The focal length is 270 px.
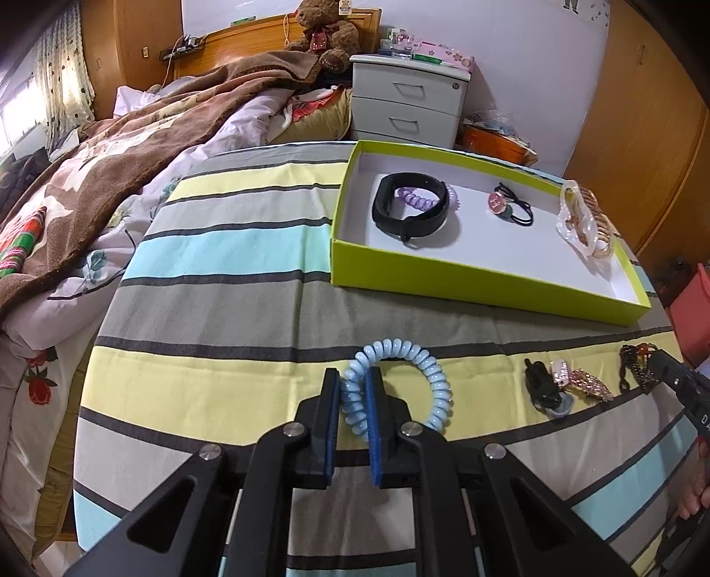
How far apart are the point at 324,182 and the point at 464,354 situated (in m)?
0.183

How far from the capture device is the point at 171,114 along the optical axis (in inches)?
25.52

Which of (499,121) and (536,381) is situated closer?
(536,381)

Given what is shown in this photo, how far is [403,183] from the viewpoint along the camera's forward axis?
200 millimetres

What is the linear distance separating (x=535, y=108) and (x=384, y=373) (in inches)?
56.96

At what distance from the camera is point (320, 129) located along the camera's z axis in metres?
0.736

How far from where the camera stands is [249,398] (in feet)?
0.394

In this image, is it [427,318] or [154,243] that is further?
[154,243]

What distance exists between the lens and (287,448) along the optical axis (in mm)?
70

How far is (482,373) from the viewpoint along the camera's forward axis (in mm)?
132

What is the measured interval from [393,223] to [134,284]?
0.630 feet

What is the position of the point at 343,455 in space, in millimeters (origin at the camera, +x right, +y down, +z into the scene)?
(-3, 66, 108)

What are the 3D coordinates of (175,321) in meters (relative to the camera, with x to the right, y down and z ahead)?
(-0.107, 0.010, 0.141)

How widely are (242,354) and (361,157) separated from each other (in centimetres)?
19.9

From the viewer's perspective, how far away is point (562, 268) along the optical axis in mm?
181

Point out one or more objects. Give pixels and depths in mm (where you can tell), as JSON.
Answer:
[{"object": "black wristband", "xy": [411, 208]}, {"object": "striped tablecloth", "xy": [213, 310], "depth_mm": 147}, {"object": "lime-green tray", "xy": [444, 279], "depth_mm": 141}, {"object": "light-blue spiral hair tie", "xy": [426, 369]}]

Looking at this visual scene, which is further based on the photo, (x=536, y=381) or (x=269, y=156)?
(x=269, y=156)

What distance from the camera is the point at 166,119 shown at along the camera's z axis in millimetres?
638
